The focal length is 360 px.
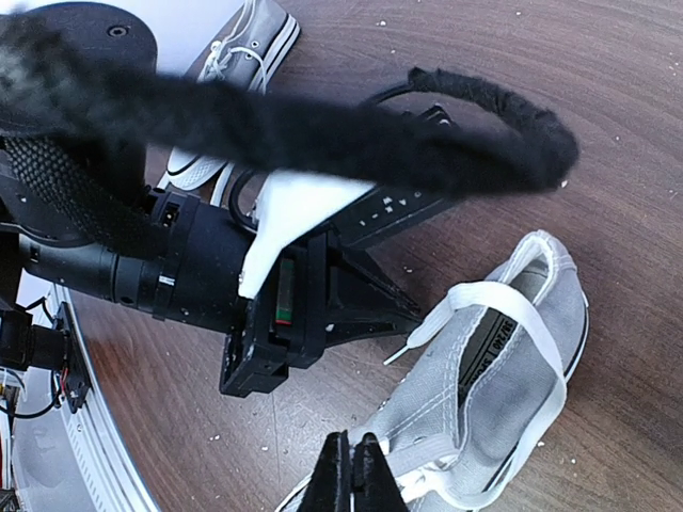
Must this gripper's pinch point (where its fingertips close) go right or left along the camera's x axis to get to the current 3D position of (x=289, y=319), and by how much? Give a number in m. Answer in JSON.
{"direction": "left", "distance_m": 0.023}

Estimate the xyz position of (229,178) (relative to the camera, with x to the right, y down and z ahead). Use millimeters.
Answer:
(-116, -75, 343)

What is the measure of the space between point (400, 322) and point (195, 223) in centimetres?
11.4

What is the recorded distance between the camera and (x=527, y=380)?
0.14m

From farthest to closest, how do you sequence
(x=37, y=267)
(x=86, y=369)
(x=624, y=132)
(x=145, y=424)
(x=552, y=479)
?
1. (x=86, y=369)
2. (x=145, y=424)
3. (x=624, y=132)
4. (x=552, y=479)
5. (x=37, y=267)

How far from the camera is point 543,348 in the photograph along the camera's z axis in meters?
0.13

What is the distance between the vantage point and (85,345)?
40.6 centimetres

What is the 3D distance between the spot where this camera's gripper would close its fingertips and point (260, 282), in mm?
70

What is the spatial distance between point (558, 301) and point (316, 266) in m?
0.10

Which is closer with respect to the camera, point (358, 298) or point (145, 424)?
point (358, 298)

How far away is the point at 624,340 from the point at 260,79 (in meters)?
0.40

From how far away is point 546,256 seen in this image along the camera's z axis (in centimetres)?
12.2

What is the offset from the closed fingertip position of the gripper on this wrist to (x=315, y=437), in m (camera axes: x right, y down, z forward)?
(-0.022, 0.066, 0.124)

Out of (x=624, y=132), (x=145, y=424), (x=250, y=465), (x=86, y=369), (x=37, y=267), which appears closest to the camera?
(x=37, y=267)

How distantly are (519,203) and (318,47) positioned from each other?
0.932 ft

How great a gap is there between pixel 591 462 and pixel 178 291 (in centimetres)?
21.8

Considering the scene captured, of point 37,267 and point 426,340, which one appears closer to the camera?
point 37,267

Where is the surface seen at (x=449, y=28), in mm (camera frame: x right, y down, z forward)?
(94, -206, 277)

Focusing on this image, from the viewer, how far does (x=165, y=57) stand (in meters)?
0.51

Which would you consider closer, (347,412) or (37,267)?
(37,267)

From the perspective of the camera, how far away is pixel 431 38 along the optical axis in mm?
283

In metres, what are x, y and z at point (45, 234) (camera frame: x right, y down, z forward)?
(-0.096, -0.006, 0.088)

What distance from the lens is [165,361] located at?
309 millimetres

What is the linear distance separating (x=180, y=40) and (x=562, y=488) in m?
0.74

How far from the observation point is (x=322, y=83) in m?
0.33

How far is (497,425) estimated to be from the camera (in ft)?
0.45

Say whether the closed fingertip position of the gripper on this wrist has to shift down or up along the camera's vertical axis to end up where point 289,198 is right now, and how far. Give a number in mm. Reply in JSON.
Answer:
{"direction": "up", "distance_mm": 72}
